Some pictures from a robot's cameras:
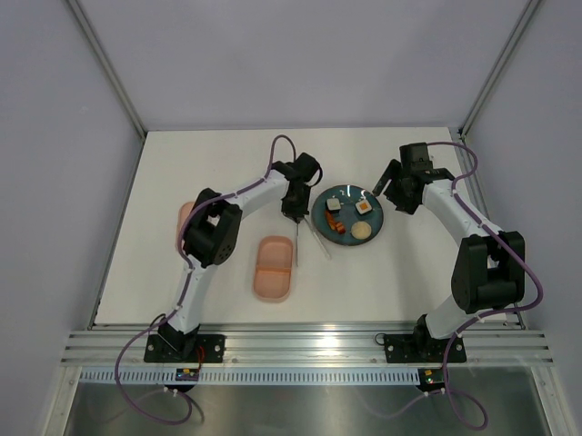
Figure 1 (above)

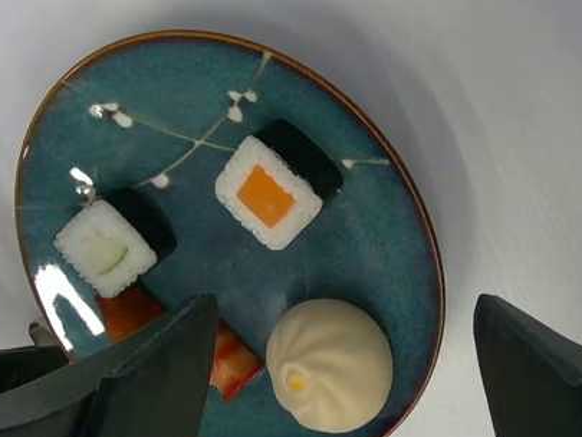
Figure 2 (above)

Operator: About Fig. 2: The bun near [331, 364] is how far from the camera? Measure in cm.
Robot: 22.6 cm
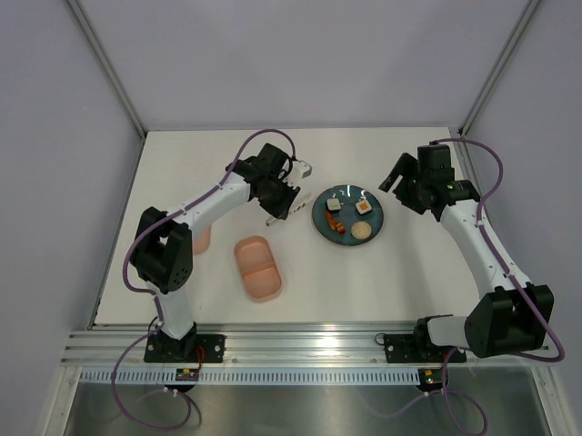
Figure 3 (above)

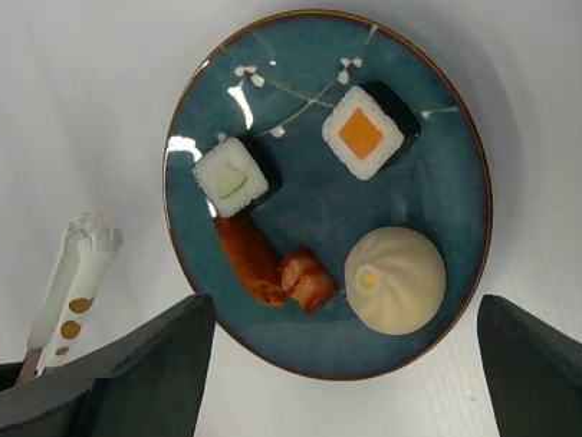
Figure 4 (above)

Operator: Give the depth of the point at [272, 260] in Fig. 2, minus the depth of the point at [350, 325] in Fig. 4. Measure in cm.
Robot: -7.3 cm
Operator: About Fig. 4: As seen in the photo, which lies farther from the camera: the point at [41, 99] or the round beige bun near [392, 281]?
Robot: the point at [41, 99]
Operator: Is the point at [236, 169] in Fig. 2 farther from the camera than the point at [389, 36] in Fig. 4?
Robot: no
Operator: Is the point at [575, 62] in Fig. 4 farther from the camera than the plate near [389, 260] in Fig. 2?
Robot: yes
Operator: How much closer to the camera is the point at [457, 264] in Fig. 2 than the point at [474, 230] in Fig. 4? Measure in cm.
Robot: 4.3 cm
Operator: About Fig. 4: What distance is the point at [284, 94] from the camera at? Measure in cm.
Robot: 34.0 cm
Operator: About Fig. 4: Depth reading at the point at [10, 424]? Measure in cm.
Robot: 7.0 cm
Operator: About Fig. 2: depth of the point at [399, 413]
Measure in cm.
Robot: 24.0 cm
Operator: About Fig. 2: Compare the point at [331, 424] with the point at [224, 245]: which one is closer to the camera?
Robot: the point at [331, 424]
